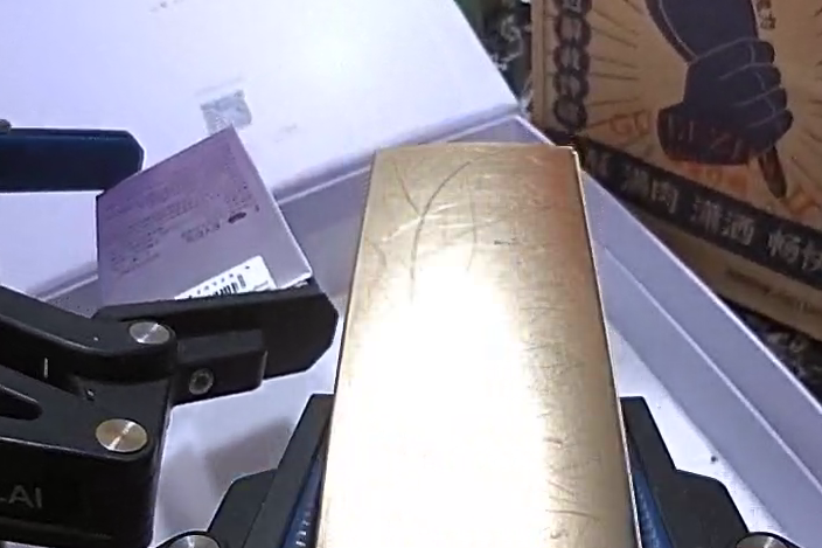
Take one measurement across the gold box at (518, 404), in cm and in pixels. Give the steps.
True span ≈ 4.1 cm
Endpoints: (333, 404), (618, 404)
Apparent span = 618 - 333 = 285 px
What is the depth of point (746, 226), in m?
0.25
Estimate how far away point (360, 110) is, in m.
0.28
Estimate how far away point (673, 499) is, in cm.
8.7
